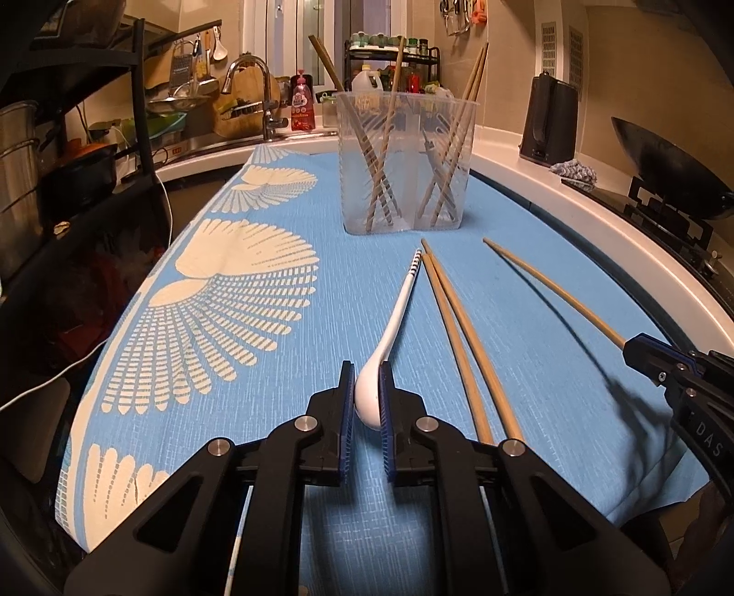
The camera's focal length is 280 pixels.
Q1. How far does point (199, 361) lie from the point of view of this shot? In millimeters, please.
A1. 157 mm

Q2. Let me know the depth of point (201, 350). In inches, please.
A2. 6.5 in

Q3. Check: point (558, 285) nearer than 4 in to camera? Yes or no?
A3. no

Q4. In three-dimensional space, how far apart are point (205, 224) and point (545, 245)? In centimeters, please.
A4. 42.5 cm

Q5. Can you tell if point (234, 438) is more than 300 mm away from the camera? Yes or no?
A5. no

